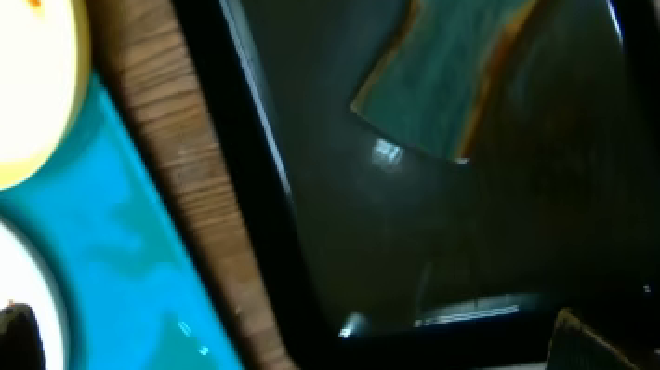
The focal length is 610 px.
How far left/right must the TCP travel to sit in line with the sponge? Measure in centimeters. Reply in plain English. Should be 6.6 cm right.
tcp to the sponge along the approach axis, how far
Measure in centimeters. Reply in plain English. 16.7 cm from the fingertips.
